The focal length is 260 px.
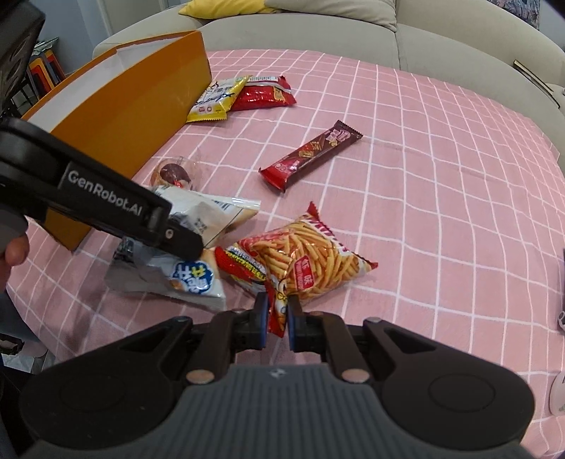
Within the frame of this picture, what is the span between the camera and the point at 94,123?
193 millimetres

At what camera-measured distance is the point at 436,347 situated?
0.063 m

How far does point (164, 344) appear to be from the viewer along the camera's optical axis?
0.067 meters

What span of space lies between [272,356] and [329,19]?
2.886 ft

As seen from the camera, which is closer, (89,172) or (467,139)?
(89,172)

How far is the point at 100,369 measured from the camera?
1.98 inches

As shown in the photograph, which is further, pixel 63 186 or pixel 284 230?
pixel 284 230

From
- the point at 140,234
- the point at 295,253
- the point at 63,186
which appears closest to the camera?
the point at 63,186

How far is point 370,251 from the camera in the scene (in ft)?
0.675

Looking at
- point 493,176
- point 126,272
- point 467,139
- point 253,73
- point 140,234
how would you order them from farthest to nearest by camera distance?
point 253,73, point 467,139, point 493,176, point 126,272, point 140,234

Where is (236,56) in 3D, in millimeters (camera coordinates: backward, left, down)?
(-452, 91, -381)

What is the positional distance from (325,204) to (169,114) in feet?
0.733

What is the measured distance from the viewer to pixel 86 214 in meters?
0.077

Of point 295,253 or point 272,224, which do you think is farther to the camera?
point 272,224

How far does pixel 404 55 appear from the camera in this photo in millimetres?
481

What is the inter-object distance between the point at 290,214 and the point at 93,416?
0.208 metres

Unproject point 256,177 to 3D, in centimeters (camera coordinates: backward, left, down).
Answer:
(-25.5, 2.3, -6.0)

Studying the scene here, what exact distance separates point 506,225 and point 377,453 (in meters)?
0.295

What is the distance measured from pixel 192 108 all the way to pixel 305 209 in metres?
0.218

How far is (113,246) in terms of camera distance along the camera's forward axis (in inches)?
8.71

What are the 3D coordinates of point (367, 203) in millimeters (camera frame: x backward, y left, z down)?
(-231, -80, -31)

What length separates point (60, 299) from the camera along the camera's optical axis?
19.4 centimetres

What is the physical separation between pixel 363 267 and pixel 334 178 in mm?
120
